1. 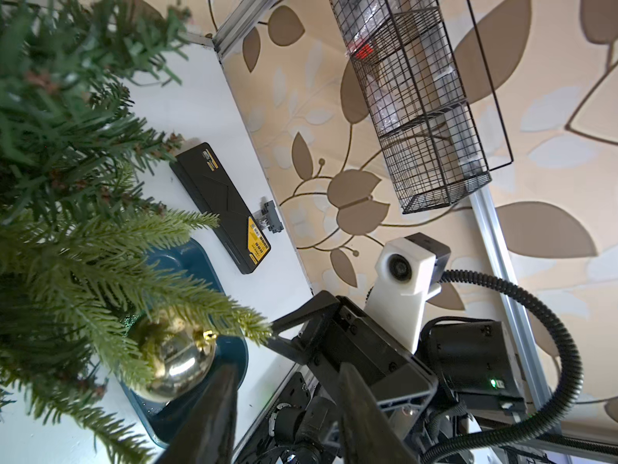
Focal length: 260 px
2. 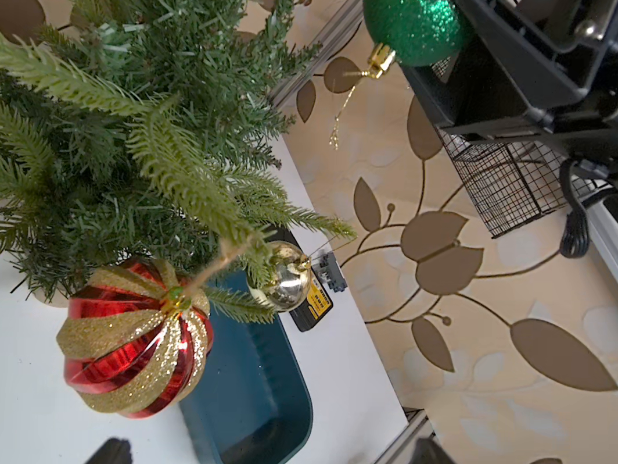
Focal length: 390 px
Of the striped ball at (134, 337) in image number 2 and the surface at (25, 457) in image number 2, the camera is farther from the surface at (25, 457) in image number 2.
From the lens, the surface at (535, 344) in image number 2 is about sixty-nine centimetres away.
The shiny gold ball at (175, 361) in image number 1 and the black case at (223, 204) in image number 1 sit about thirty-eight centimetres from each other.
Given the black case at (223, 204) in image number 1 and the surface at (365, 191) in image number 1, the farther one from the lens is the surface at (365, 191) in image number 1.
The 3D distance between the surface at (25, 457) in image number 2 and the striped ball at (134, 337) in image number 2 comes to thirty centimetres.
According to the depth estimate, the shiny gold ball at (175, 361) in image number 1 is fifteen centimetres from the camera.
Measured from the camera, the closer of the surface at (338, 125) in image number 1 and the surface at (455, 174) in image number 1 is the surface at (455, 174) in image number 1.
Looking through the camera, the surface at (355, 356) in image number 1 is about twenty-three centimetres away.
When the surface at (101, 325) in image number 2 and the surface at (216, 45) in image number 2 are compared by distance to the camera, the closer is the surface at (101, 325) in image number 2.
